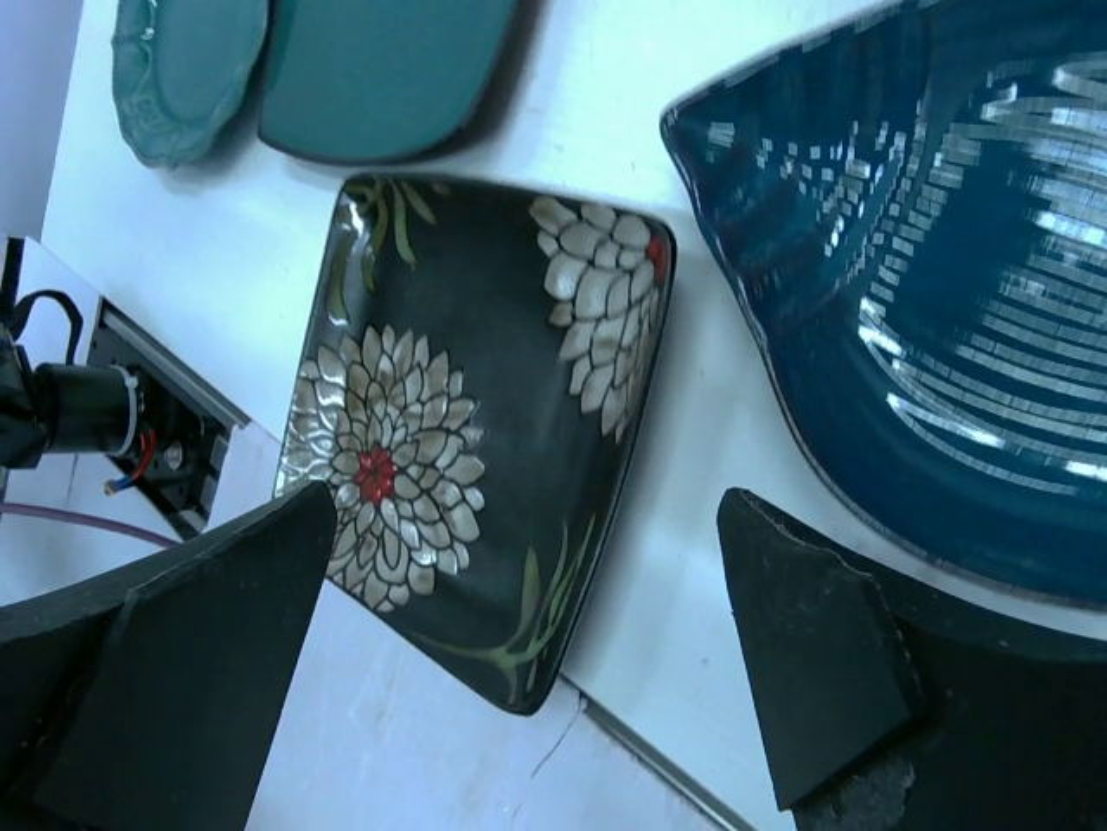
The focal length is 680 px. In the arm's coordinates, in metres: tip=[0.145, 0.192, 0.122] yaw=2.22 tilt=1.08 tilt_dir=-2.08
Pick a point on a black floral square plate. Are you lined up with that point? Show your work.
Black floral square plate: at (486, 324)
Going straight down, the gripper lands at: (718, 488)
Error right in the picture ≈ -0.097 m
Error up in the picture ≈ 0.066 m
Picture right, in the arm's axes = (cos(yaw), sin(yaw)) = (cos(2.22), sin(2.22)) = (-0.605, 0.797)
Picture up, in the arm's axes = (-sin(yaw), cos(yaw)) = (-0.797, -0.605)
Move = error right × picture right + error up × picture up = -0.097 × (-0.605, 0.797) + 0.066 × (-0.797, -0.605) = (0.006, -0.117) m
New position = tip + move = (0.145, 0.192) + (0.006, -0.117) = (0.151, 0.075) m
Distance to move = √(0.006² + (-0.117)²) = 0.117 m
Lined up (within 0.02 m)? 0.117 ≥ 0.02, so no
